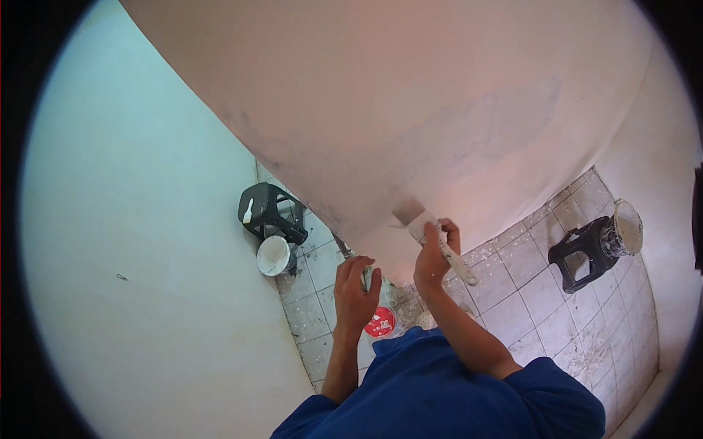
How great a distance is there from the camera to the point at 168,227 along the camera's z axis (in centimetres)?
89.2

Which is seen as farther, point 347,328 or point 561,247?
point 561,247

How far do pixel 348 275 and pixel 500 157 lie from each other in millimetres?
424

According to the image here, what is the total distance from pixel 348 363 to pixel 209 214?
1361mm

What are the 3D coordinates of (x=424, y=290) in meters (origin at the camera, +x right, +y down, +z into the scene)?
(0.095, 0.123, 0.355)

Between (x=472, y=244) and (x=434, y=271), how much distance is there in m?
1.123

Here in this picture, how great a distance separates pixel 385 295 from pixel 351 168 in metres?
1.201

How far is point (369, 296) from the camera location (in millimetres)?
359

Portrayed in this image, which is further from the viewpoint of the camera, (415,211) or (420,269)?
(415,211)

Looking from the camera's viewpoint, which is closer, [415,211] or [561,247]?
[415,211]

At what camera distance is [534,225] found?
4.293 feet

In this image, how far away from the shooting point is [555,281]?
1089 millimetres

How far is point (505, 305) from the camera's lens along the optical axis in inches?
45.58

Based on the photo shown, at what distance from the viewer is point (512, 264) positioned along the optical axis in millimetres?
1253

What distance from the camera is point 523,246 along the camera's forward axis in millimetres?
1278

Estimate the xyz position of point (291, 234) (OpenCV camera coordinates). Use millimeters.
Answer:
(-550, 128, 1579)

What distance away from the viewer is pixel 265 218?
4.435ft

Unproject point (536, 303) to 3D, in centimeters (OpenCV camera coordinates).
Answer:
(111.9, 56.5, 108.9)

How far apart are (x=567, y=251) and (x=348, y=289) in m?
1.536

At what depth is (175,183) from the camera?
2.993ft

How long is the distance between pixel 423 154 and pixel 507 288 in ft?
4.285
